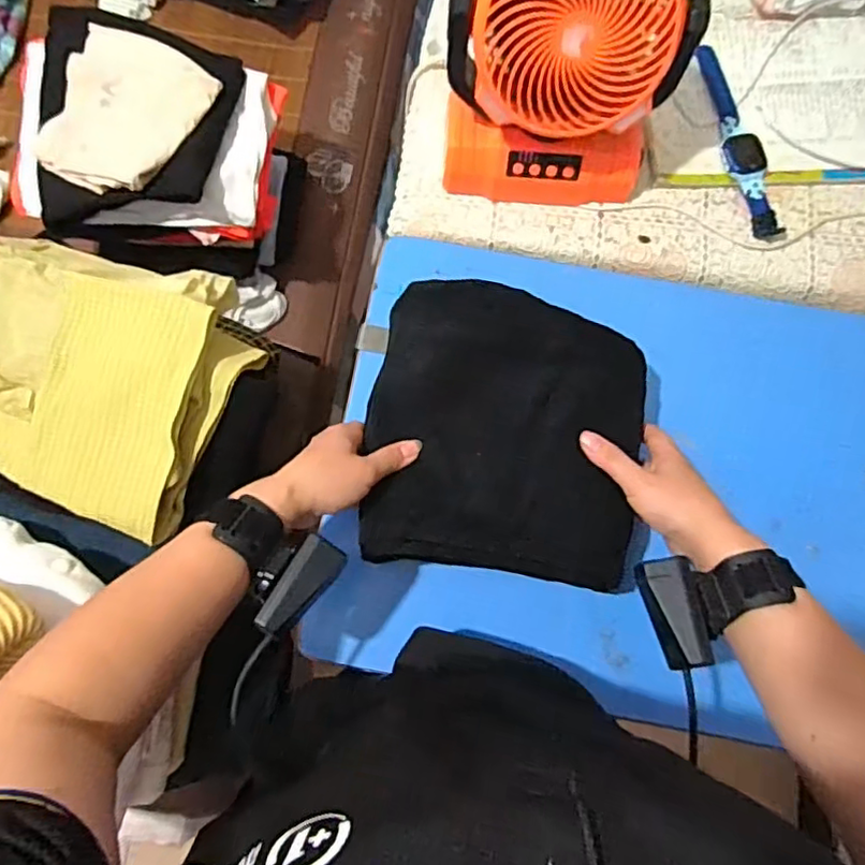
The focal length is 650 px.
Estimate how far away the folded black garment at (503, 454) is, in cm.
50.9
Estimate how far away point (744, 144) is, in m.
0.660
